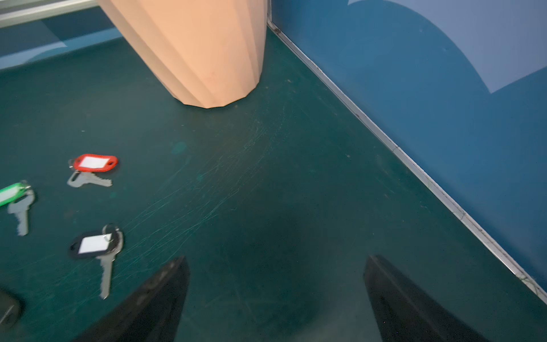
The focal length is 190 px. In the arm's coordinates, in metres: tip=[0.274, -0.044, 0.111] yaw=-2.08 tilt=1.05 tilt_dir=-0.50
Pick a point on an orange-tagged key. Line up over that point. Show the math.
Orange-tagged key: at (88, 163)
Going straight down, the gripper lands at: (275, 289)
Gap right in the picture ≈ -0.240 m
Gap up in the picture ≈ 0.128 m
Picture right, in the arm's axes = (cos(yaw), sin(yaw)) = (cos(-2.08), sin(-2.08)) = (-0.487, -0.873)
Picture up, in the arm's axes = (-sin(yaw), cos(yaw)) = (0.873, -0.487)
Move = gap right × picture right + gap up × picture up = -0.240 × (-0.487, -0.873) + 0.128 × (0.873, -0.487) = (0.229, 0.147) m
Goal = tip + move = (0.274, -0.044) + (0.229, 0.147) = (0.503, 0.103) m
Length of the move = √(0.229² + 0.147²) = 0.272 m
Lined up already (within 0.02 m)? 0.272 ≥ 0.02, so no
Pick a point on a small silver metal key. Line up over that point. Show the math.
Small silver metal key: at (80, 178)
Going straight down, the gripper lands at: (275, 289)
Gap right in the picture ≈ -0.243 m
Gap up in the picture ≈ 0.108 m
Picture right, in the arm's axes = (cos(yaw), sin(yaw)) = (cos(-2.08), sin(-2.08)) = (-0.487, -0.873)
Picture up, in the arm's axes = (-sin(yaw), cos(yaw)) = (0.873, -0.487)
Move = gap right × picture right + gap up × picture up = -0.243 × (-0.487, -0.873) + 0.108 × (0.873, -0.487) = (0.213, 0.160) m
Goal = tip + move = (0.274, -0.044) + (0.213, 0.160) = (0.487, 0.116) m
Length of the move = √(0.213² + 0.160²) = 0.266 m
Lined up already (within 0.02 m)? 0.266 ≥ 0.02, so no
